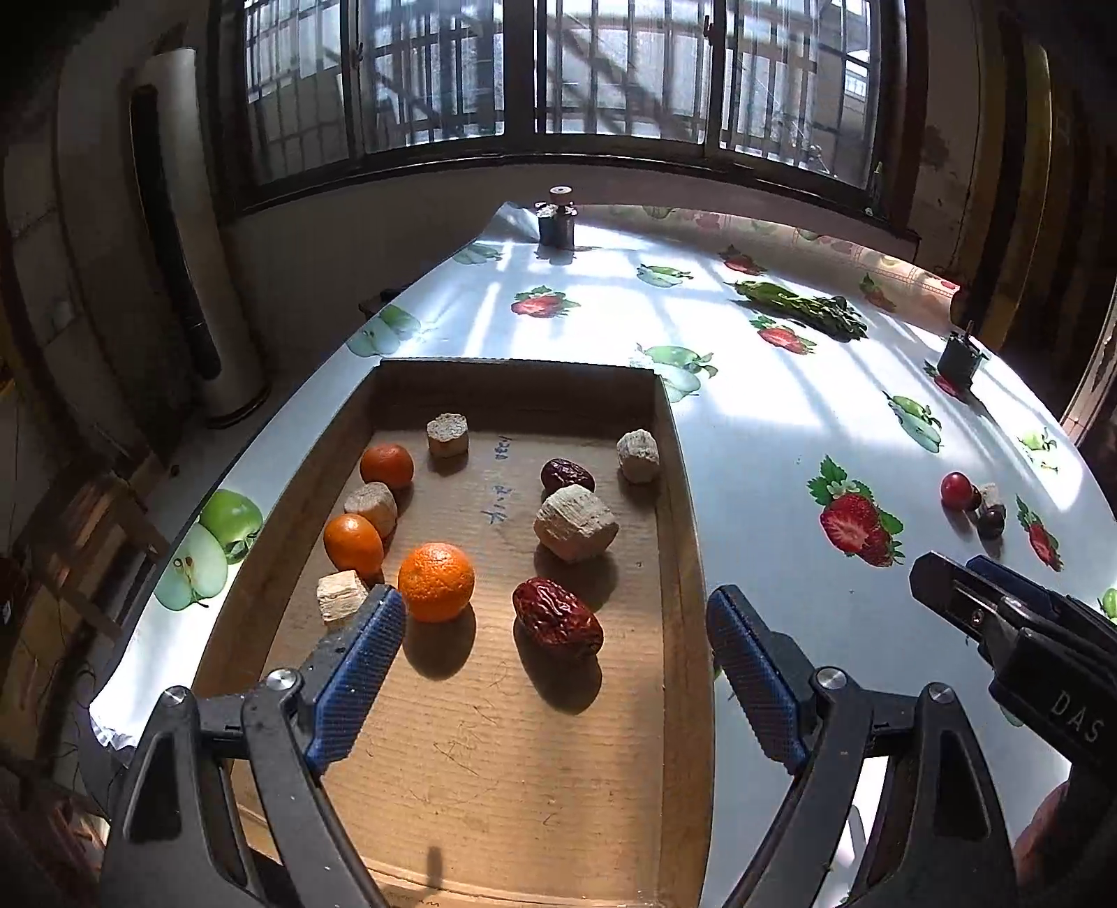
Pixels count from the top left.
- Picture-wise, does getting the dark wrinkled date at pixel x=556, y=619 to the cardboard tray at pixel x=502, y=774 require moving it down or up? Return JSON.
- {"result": "down"}
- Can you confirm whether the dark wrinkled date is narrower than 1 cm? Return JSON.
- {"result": false}
